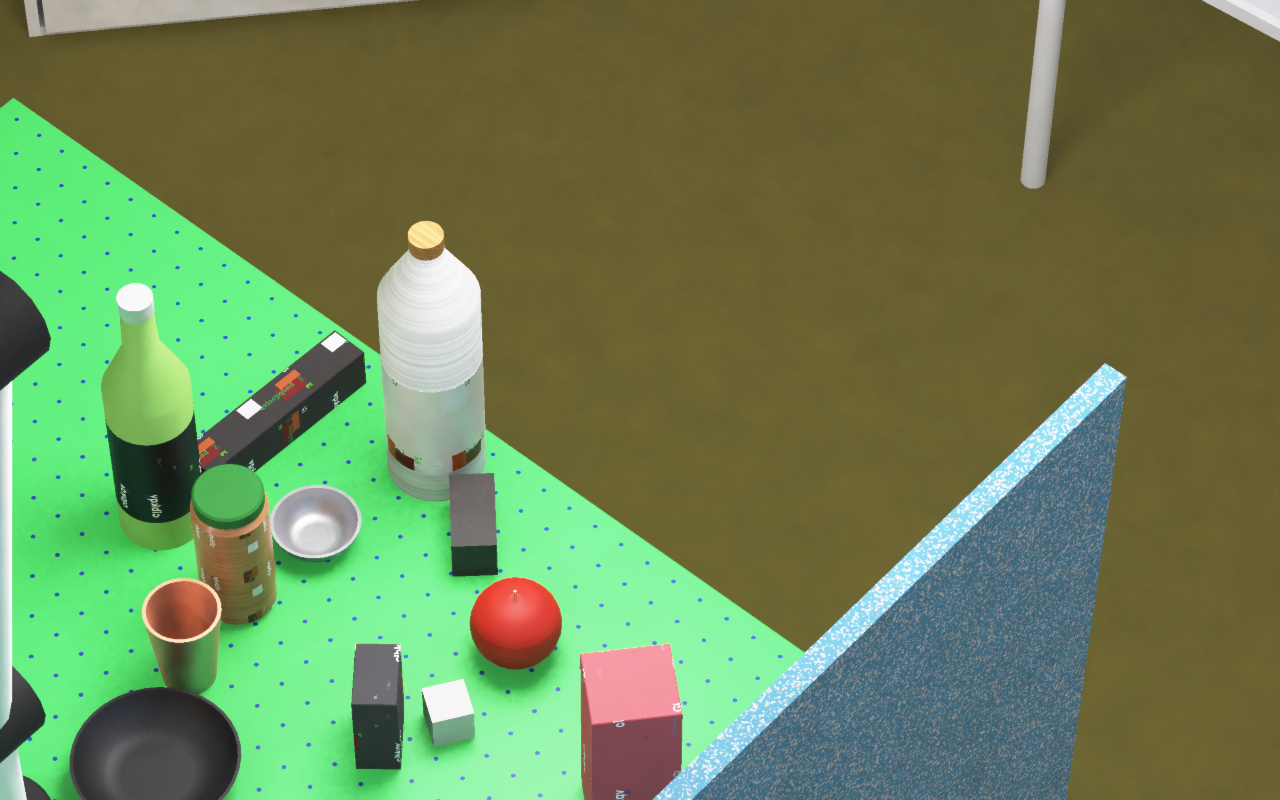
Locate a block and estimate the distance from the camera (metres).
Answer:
(473,524), 3.946 metres

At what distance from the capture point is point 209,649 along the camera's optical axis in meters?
3.838

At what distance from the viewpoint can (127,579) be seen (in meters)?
3.962

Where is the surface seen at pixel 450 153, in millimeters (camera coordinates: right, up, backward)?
(-217, 282, -5216)

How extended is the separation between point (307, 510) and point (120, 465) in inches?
7.29

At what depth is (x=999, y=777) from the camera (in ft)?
11.869

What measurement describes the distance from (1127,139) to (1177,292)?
0.760 ft

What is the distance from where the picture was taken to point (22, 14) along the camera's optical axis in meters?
5.347

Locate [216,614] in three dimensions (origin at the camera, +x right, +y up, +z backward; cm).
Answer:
(-35.7, -18.1, -384.3)

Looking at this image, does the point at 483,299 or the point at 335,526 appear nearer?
the point at 335,526

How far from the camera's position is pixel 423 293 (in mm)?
3819

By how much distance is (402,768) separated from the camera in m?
3.842

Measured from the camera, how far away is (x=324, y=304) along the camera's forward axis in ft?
16.655

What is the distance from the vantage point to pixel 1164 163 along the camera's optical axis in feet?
17.101

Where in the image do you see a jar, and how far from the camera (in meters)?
(234, 541), 3.832 meters

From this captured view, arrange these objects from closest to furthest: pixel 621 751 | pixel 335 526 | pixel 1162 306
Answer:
pixel 621 751 < pixel 335 526 < pixel 1162 306

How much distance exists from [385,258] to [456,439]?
118.7 centimetres

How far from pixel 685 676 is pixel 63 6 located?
5.556 ft

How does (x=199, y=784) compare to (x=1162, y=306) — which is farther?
(x=1162, y=306)
